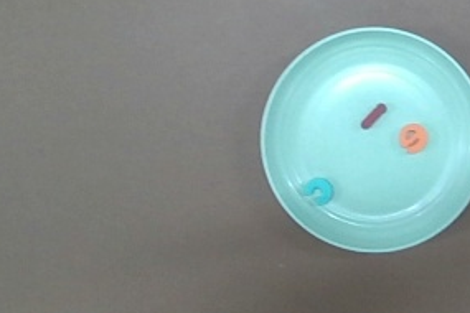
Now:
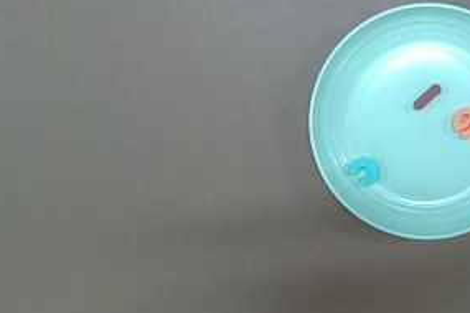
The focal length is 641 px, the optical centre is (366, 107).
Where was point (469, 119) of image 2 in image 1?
[414, 135]
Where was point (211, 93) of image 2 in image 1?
[168, 125]
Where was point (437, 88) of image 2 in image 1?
[383, 107]
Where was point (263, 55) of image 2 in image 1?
[214, 86]
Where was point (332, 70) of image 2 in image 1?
[280, 96]
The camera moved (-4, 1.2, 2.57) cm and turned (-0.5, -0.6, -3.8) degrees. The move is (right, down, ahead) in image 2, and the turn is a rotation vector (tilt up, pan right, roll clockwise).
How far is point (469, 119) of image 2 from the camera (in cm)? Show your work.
Match in image 1: (414, 135)
Lens distortion: small
With the camera's turn undone = (414, 135) rotated by (0.5, 0.6, 3.8) degrees = (419, 133)
Parallax in x = 419 - 469 = -50 px
Pixels from centre = 419 - 366 = 53 px
Depth = (focal length * move right - pixels from centre * move ahead) / parallax = (641 * (-4) - 53 * 2.57) / (-50) = (-2564 - 136.21) / (-50) = -2700.21 / (-50) = 54.0 cm
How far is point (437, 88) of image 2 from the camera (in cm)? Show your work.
Match in image 1: (383, 107)
Lens distortion: small
With the camera's turn undone = (383, 107) rotated by (0.5, 0.6, 3.8) degrees = (390, 103)
Parallax in x = 390 - 437 = -47 px
Pixels from centre = 390 - 366 = 24 px
Depth = (focal length * move right - pixels from centre * move ahead) / parallax = (641 * (-4) - 24 * 2.57) / (-47) = (-2564 - 61.68) / (-47) = -2625.68 / (-47) = 55.9 cm
